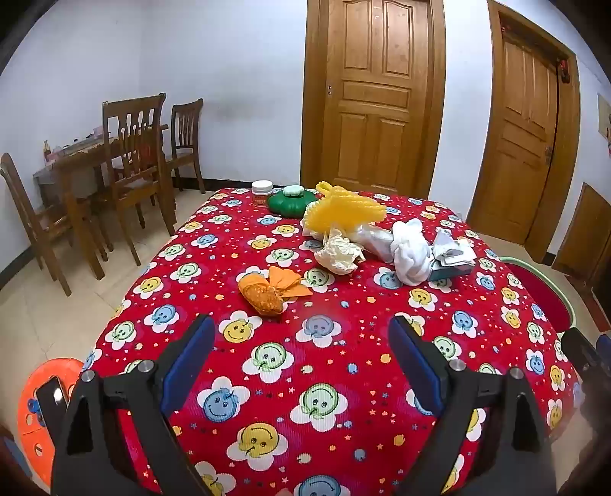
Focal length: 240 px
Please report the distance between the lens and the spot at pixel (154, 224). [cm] 157.9
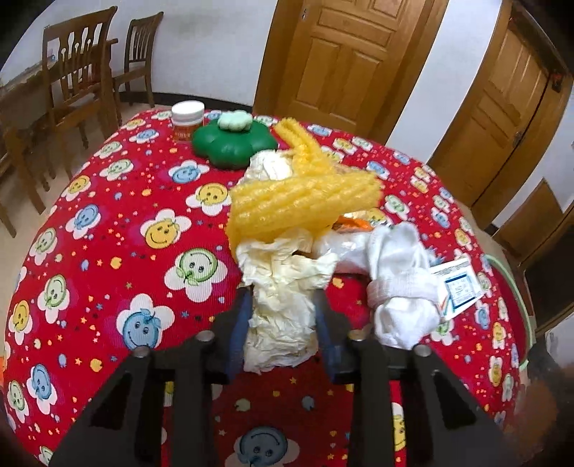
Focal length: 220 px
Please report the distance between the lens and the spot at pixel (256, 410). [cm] 9.2
